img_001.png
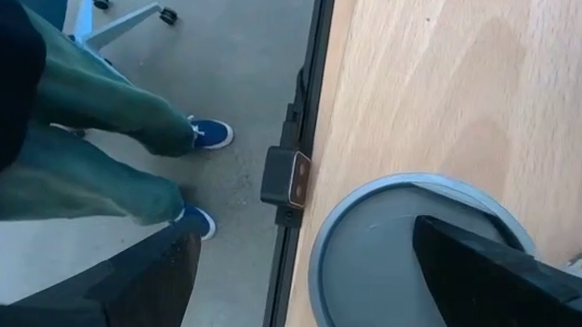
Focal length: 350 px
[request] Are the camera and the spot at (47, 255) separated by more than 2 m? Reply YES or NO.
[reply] NO
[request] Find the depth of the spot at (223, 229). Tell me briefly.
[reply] That's 1.23 m.
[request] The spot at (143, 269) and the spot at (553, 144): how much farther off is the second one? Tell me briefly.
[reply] by 0.08 m
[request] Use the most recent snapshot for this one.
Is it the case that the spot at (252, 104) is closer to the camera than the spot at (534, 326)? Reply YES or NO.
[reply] NO
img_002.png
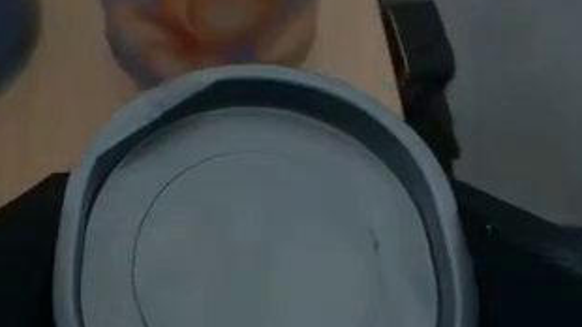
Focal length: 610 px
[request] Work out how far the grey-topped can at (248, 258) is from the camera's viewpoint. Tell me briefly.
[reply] I'd estimate 0.10 m.
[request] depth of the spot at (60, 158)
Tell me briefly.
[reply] It's about 0.17 m away.
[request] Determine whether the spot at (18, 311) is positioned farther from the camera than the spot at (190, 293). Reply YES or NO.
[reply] NO
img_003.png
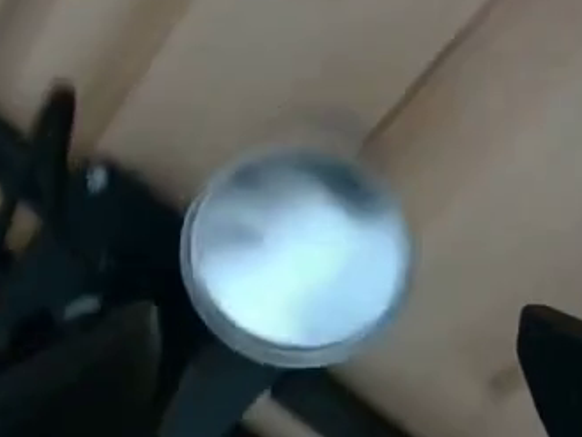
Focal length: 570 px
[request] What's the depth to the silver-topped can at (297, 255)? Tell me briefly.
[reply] The silver-topped can at (297, 255) sits about 0.18 m away.
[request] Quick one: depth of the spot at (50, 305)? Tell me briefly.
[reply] Estimated at 0.25 m.
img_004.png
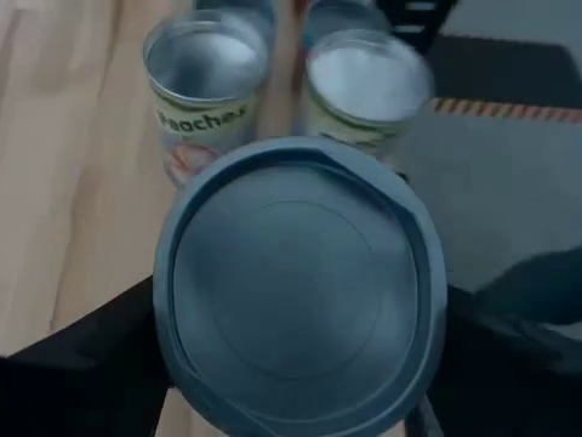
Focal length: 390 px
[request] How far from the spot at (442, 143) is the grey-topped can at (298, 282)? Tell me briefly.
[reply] It comes to 1.66 m.
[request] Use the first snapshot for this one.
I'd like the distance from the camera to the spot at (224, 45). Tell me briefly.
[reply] The depth is 1.39 m.
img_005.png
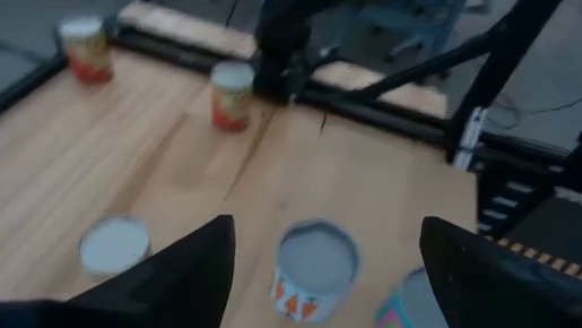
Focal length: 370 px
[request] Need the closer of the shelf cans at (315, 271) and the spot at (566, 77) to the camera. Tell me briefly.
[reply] The shelf cans at (315, 271) is nearer the lens.
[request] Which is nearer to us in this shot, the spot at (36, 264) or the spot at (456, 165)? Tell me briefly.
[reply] The spot at (36, 264) is closest.
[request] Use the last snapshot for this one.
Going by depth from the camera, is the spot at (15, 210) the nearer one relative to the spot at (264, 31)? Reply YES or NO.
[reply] YES
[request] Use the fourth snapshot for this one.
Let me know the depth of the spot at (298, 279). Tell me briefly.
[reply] Roughly 0.10 m.
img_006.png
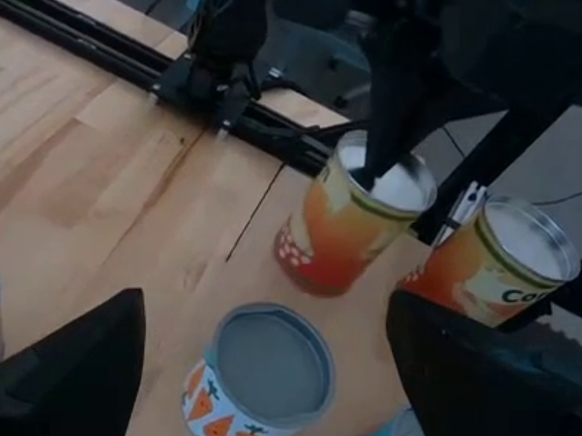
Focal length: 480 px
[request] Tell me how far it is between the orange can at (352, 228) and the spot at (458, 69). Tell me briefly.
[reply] Around 0.14 m.
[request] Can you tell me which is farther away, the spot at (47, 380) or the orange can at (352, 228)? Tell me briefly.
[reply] The orange can at (352, 228) sits farther back.
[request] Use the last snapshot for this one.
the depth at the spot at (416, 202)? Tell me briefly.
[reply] It's about 0.31 m away.
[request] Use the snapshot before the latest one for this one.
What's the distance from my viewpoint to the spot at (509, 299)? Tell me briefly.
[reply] That's 0.07 m.
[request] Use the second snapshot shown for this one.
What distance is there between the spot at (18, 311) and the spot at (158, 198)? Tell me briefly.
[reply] Somewhere around 0.03 m.
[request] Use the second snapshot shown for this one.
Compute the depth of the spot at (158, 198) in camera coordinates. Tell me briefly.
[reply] 0.10 m, roughly.
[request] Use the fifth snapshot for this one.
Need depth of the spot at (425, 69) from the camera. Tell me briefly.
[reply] 0.62 m.
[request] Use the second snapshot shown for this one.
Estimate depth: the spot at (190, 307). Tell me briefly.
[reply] Somewhere near 0.09 m.
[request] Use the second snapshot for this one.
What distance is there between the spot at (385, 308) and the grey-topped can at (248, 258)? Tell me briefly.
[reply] They're about 0.02 m apart.
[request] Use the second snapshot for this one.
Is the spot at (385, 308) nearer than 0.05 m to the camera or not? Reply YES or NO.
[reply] NO
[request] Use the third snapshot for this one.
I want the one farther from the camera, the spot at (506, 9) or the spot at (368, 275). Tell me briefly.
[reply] Looks like the spot at (506, 9).
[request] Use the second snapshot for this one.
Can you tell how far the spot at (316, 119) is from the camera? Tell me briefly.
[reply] That's 0.10 m.
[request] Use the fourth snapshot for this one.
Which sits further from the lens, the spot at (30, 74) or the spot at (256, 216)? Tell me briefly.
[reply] Looks like the spot at (30, 74).
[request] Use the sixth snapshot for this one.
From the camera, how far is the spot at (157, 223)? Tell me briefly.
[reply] Close to 0.52 m.
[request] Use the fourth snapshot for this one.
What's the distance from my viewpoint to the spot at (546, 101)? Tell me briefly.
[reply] Its depth is about 1.81 m.
